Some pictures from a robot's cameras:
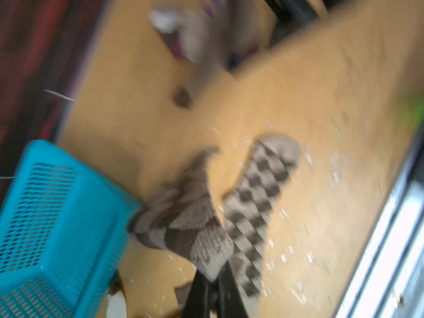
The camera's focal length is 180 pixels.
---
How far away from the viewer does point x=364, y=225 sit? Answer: 11.6 inches.
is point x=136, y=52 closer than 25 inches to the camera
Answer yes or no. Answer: Yes.
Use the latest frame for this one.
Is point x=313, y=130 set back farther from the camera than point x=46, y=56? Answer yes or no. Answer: No.
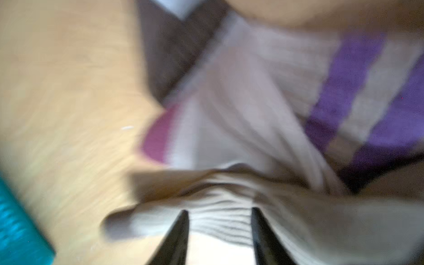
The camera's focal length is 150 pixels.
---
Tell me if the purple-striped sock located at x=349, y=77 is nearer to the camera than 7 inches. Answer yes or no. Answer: Yes.
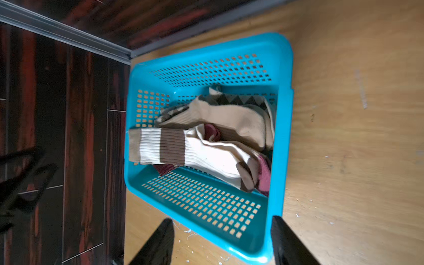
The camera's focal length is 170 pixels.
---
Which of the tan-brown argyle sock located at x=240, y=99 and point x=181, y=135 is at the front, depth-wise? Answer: The tan-brown argyle sock located at x=240, y=99.
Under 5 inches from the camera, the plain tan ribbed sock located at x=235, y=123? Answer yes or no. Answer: No.
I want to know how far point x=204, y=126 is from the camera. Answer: 13.2 inches.
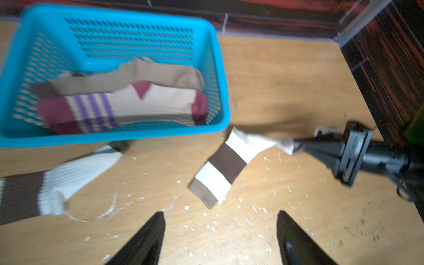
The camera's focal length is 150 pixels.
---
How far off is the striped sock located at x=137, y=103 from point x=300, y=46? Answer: 23.1 inches.
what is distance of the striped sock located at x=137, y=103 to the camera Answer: 12.8 inches.
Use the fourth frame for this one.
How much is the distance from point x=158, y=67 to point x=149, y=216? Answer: 12.1 inches.
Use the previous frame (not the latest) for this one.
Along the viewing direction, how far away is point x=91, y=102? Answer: 22.2 inches.
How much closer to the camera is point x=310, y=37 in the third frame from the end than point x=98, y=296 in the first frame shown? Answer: 10.3 inches.
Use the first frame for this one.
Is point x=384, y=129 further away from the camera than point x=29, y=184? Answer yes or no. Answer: No.
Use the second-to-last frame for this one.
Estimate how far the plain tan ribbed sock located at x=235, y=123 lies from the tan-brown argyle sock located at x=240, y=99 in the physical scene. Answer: 1.9 inches.
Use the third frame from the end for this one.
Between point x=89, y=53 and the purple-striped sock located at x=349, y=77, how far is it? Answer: 6.8 inches.
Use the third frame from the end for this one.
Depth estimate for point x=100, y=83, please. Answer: 4.9 inches.
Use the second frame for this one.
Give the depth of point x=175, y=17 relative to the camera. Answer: 3.6 inches.
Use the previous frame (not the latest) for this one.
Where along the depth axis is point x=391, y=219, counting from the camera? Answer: 7.9 inches.
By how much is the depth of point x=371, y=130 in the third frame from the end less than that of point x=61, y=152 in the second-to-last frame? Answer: 17.4 inches.
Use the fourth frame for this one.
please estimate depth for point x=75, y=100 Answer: 11.4 inches.
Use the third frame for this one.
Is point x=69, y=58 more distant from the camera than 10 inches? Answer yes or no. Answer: Yes.
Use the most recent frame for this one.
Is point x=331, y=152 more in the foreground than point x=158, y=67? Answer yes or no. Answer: Yes.
